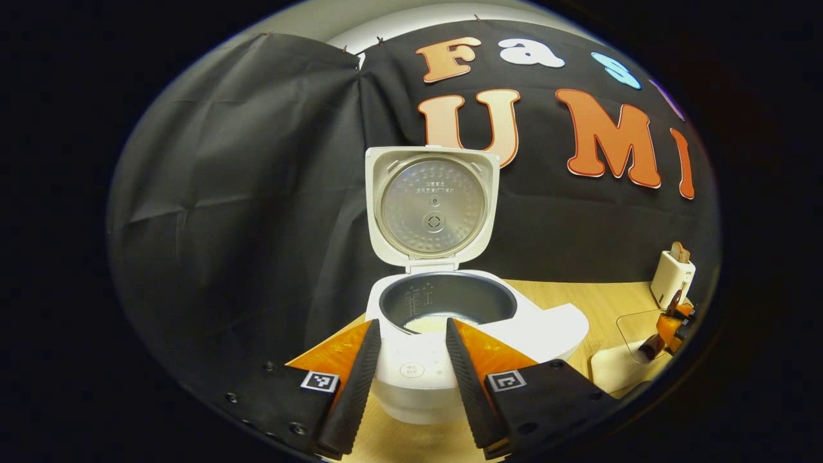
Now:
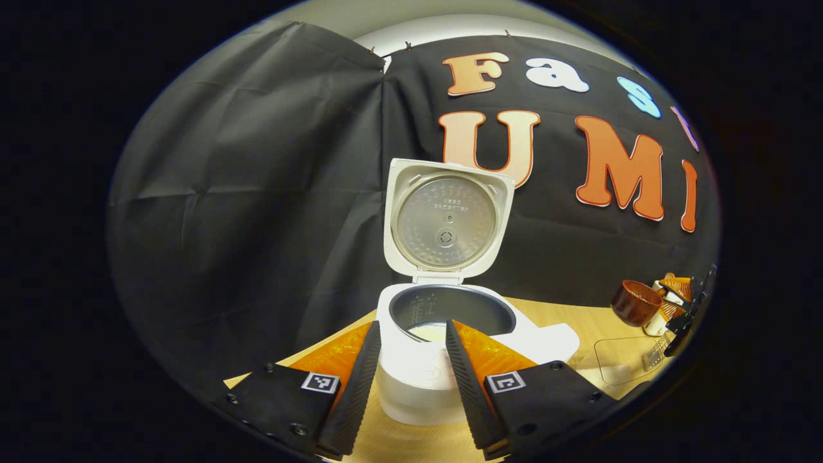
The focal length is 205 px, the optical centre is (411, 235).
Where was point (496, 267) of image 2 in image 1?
[492, 248]
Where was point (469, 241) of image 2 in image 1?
[459, 223]
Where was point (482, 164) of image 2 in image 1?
[467, 146]
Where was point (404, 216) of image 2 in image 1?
[387, 204]
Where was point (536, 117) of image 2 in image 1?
[515, 94]
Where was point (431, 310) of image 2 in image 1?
[428, 301]
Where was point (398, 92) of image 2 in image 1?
[375, 86]
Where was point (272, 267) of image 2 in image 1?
[269, 272]
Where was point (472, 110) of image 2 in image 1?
[450, 94]
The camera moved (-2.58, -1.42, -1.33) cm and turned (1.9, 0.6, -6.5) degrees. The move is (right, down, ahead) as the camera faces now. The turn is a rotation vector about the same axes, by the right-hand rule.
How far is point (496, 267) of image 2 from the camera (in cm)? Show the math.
Same point in image 1: (492, 248)
Lens distortion: small
With the camera's turn undone = (492, 248) rotated by (-1.9, -0.6, 6.5) degrees = (487, 264)
Shift in x = 487 - 496 = -9 px, too small to triangulate
Depth by eye: about 59.7 cm
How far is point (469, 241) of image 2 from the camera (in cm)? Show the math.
Same point in image 1: (459, 223)
Lens distortion: small
With the camera's turn undone = (459, 223) rotated by (-1.9, -0.6, 6.5) degrees = (457, 235)
Shift in x = 457 - 469 = -12 px
Pixels from centre = 457 - 411 = 46 px
Depth = (focal length * move right - pixels from centre * move ahead) / shift = (205 * (-2.58) - 46 * (-1.33)) / (-12) = (-528.9 - (-61.18)) / (-12) = -467.72 / (-12) = 39.0 cm
